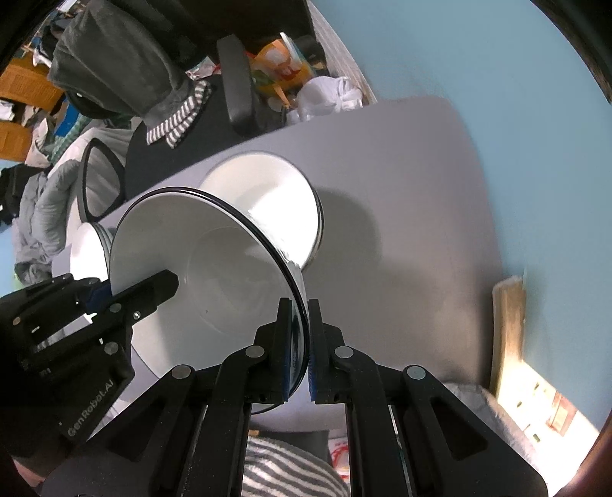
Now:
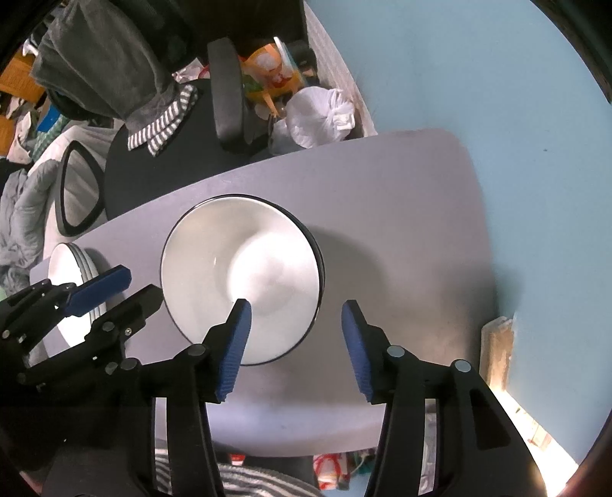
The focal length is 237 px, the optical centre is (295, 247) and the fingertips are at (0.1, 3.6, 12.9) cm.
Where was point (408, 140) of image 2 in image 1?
[403, 106]
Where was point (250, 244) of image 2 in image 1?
[260, 199]
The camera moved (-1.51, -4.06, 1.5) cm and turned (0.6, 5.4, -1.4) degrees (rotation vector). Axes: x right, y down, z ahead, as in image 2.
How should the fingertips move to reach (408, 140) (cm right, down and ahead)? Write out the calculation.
Same point in image 1: (403, 106)
Lens distortion: too large to triangulate
Depth ≈ 20.8 cm
Right of the camera ≈ 11.8 cm
Down from the camera ≈ -11.3 cm
Offset = (right, down, depth) - fingertips = (11.8, -11.3, 20.8) - (0.1, 3.6, 12.9) = (11.7, -14.9, 7.9) cm
Would the fingertips close on that exact spot? no
